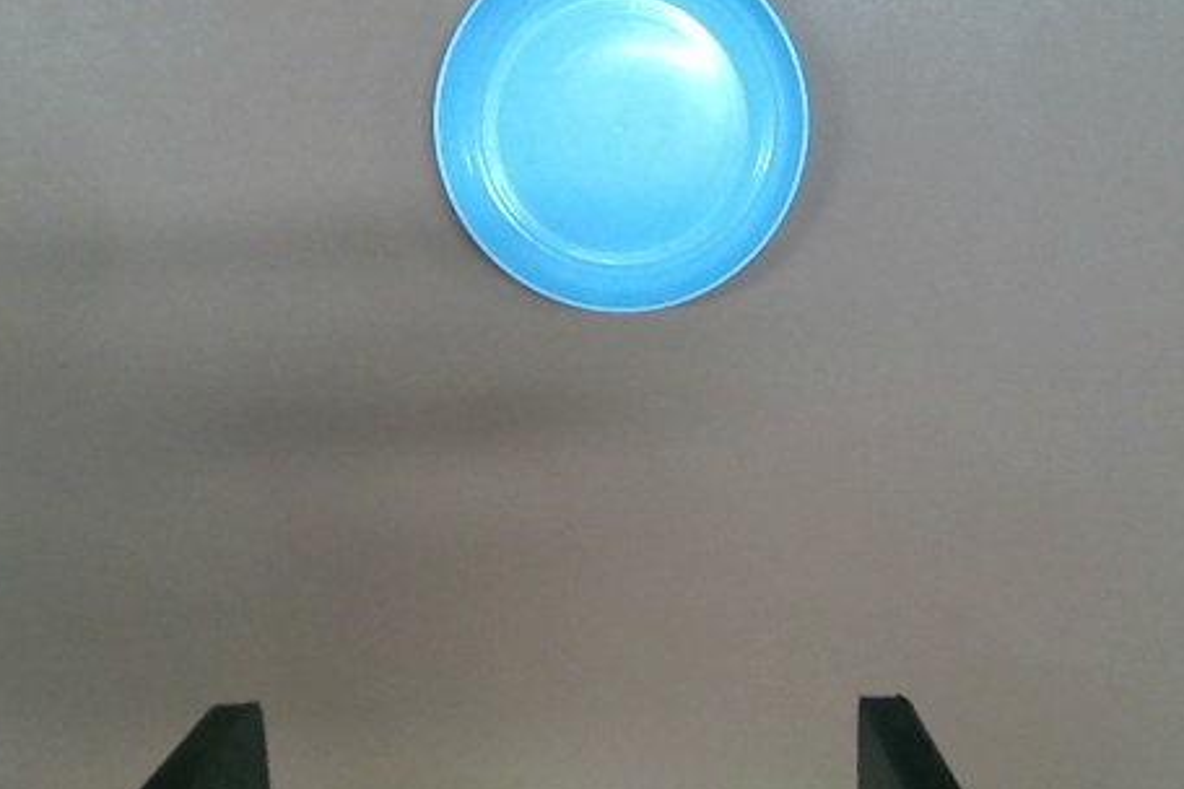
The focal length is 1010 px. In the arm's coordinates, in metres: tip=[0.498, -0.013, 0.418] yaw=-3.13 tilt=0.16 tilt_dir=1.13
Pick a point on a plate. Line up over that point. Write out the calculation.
Plate: at (619, 107)
Going straight down, the gripper lands at: (652, 268)
Offset right in the image ≈ -0.017 m
Offset up in the image ≈ 0.087 m
Image right, in the arm's axes = (cos(yaw), sin(yaw)) = (cos(-3.13), sin(-3.13)) = (-1.000, -0.012)
Image up, in the arm's axes = (-sin(yaw), cos(yaw)) = (0.012, -1.000)
Move = offset right * image right + offset up * image up = -0.017 * (-1.000, -0.012) + 0.087 * (0.012, -1.000) = (0.018, -0.087) m
Goal = tip + move = (0.498, -0.013) + (0.018, -0.087) = (0.516, -0.100) m
Distance to move = sqrt(0.018^2 + (-0.087)^2) = 0.089 m
Lined up to begin with (within 0.02 m)? 0.089 >= 0.02, so no
